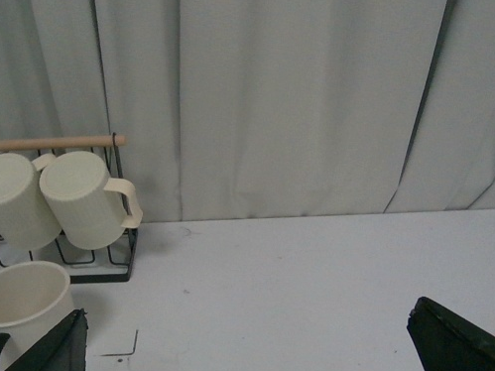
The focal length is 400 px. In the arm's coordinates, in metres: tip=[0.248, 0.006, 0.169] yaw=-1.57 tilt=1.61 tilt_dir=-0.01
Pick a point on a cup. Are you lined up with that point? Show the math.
Cup: pixel (21, 302)
Where the gripper would land if lowered straight down: below the image
Gap right in the image: about -0.208 m
Gap up in the image: about 0.260 m
Image right, in the arm's axes = (cos(yaw), sin(yaw)) = (cos(-1.57), sin(-1.57)) = (0.001, -1.000)
Image up, in the arm's axes = (-sin(yaw), cos(yaw)) = (1.000, 0.001)
Move = gap right * image right + gap up * image up = -0.208 * (0.001, -1.000) + 0.260 * (1.000, 0.001) = (0.260, 0.208) m
Goal = tip + move = (0.248, 0.006) + (0.260, 0.208) = (0.508, 0.214) m
Distance to move = sqrt(0.260^2 + 0.208^2) = 0.333 m
Lined up (within 0.02 m)? 0.333 >= 0.02, so no
